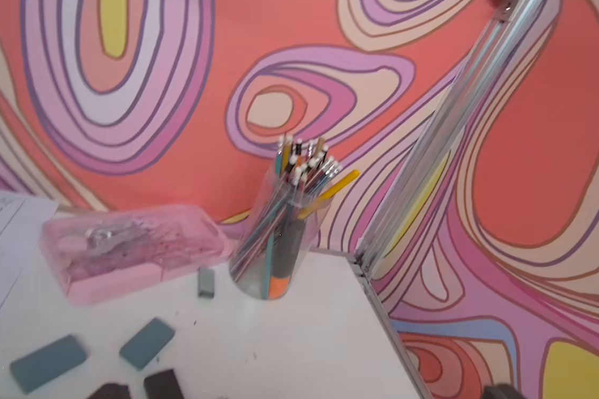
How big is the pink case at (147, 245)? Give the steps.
True size ≈ 19.6 cm
Endpoints: (50, 266), (222, 230)
Apparent size = √((222 - 50)² + (266 - 230)²) = 176 px
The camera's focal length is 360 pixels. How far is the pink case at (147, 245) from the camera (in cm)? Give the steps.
Distance from the camera = focal length × true size / apparent size = 360 × 19.6 / 176 = 40.1 cm
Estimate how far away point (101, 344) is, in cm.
32.4
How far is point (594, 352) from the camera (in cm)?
37.5
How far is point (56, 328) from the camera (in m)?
0.317
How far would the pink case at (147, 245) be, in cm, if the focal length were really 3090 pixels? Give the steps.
Distance from the camera = focal length × true size / apparent size = 3090 × 19.6 / 176 = 344.1 cm
